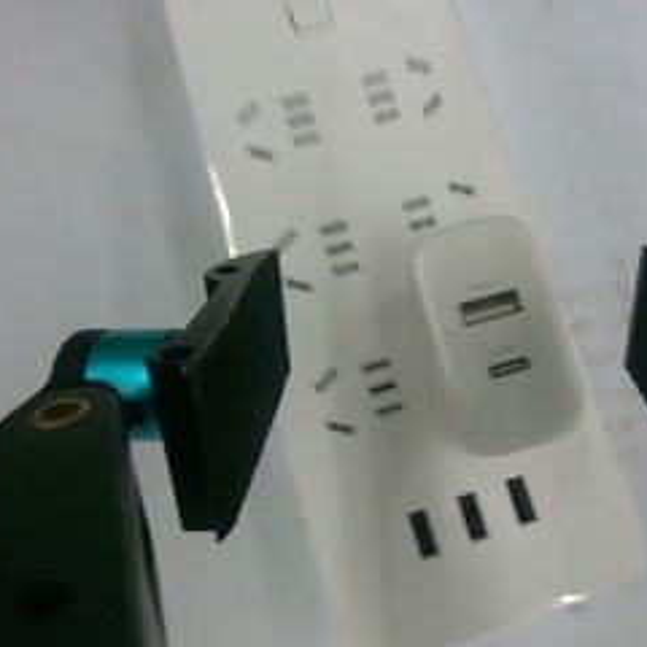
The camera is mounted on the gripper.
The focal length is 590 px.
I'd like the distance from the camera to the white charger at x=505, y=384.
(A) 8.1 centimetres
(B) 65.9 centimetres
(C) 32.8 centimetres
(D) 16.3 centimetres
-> D
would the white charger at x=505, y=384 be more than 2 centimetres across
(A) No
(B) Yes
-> B
